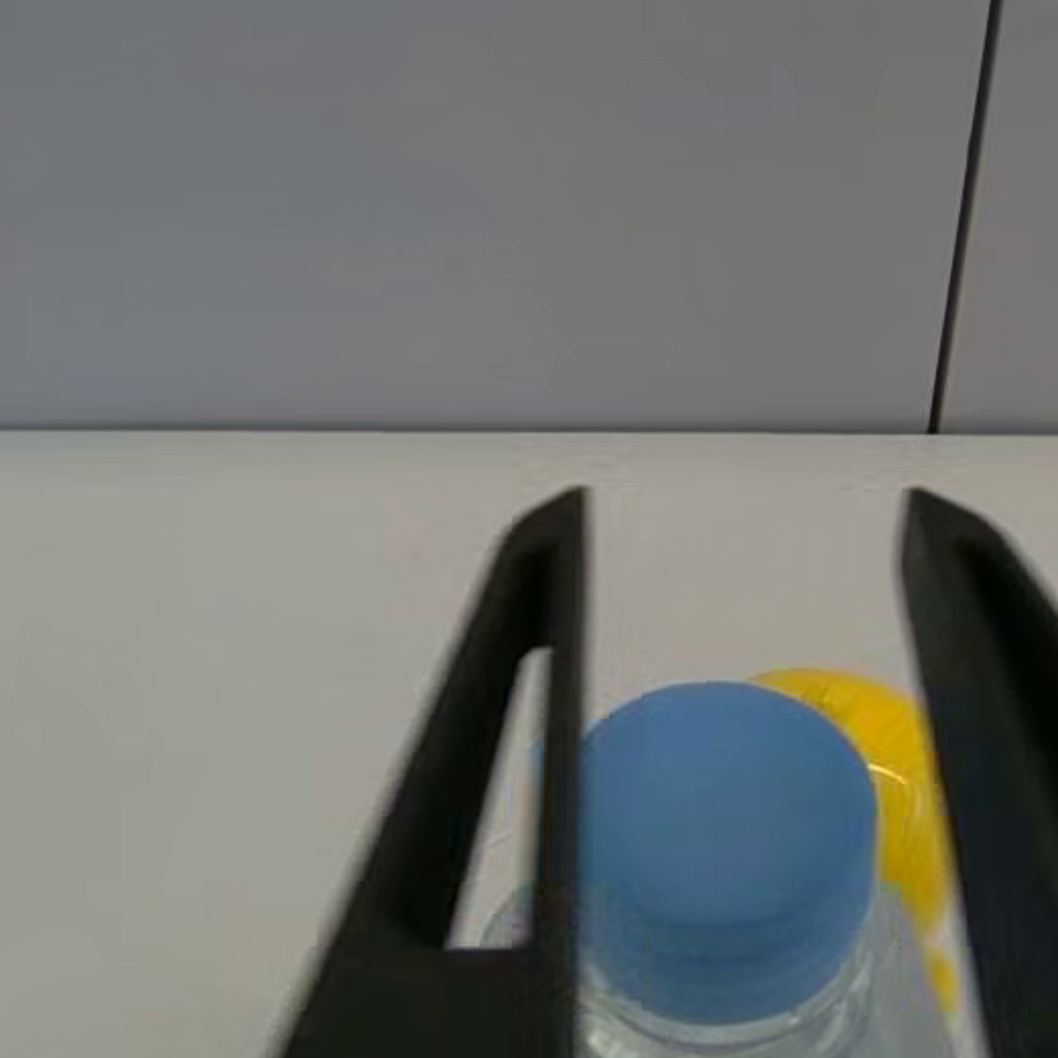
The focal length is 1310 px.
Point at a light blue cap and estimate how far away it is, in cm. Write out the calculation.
Pixel: (728, 792)
Opposite edges: (728, 683), (728, 1022)
Size in pixels = 1022 - 683 = 339 px
Physical size: about 3.5 cm
Distance = focal length * physical size / size in pixels = 1310 * 3.5 / 339 = 13.5 cm
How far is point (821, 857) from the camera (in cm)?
12.7
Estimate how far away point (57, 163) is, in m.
0.422
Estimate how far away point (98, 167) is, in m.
0.423
